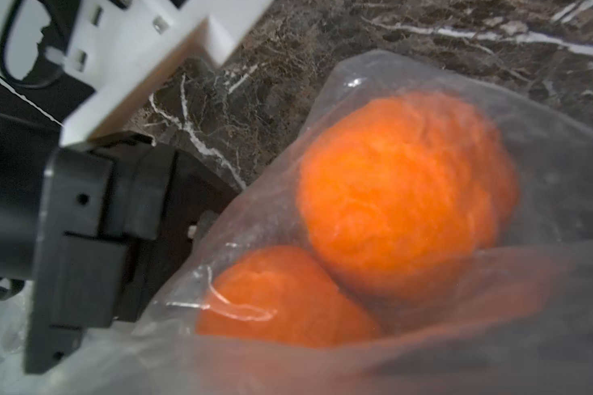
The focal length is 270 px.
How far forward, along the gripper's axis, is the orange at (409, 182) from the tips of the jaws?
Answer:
2.7cm
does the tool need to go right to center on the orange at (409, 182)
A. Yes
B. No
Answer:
A
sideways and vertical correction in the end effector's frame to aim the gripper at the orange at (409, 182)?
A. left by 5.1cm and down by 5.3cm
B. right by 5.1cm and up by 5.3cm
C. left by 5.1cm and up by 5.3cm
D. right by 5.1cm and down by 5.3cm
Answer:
B
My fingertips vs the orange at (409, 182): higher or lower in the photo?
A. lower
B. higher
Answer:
A
